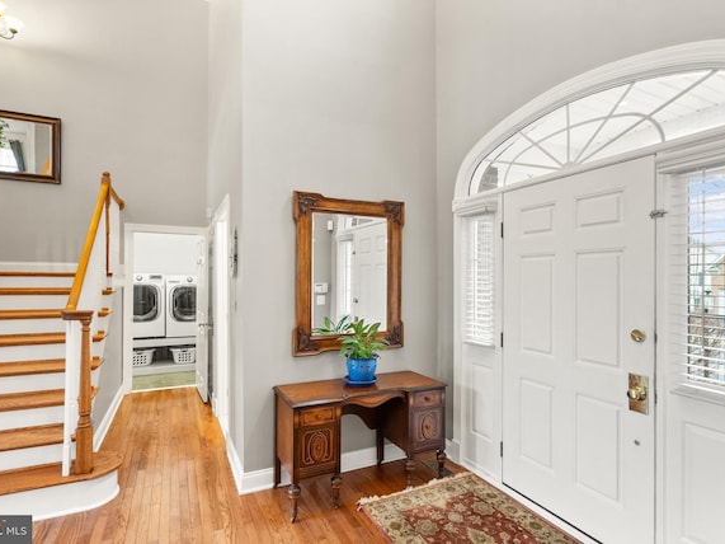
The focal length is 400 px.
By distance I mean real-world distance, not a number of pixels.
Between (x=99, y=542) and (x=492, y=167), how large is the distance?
3458mm

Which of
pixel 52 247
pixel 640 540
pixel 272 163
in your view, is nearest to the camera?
pixel 640 540

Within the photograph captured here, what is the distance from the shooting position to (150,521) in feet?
7.87

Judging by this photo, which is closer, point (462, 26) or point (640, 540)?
point (640, 540)

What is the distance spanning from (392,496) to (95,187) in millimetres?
4649

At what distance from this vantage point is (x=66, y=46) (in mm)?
4567

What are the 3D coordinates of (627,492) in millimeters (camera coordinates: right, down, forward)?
(1362, 1133, 2108)

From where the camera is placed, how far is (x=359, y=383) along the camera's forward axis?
2.86 metres

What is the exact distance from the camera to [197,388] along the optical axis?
5286mm

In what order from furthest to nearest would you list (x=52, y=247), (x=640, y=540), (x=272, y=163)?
(x=52, y=247) → (x=272, y=163) → (x=640, y=540)

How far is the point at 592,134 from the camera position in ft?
7.78

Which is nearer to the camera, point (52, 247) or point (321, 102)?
point (321, 102)

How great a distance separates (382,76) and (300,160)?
1.05m

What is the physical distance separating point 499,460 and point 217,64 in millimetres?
4602

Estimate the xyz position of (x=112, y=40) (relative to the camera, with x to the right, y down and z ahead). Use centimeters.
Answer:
(-303, -281, 477)

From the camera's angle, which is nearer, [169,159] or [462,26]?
[462,26]

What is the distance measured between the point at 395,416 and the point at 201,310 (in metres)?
3.15

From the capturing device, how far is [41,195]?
4.46 metres

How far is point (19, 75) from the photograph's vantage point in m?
4.38

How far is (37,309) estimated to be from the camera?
11.8ft

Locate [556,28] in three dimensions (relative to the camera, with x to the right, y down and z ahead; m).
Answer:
(1.20, -1.50, 2.52)

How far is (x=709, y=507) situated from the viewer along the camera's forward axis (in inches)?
71.7

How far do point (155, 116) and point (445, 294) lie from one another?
420 centimetres
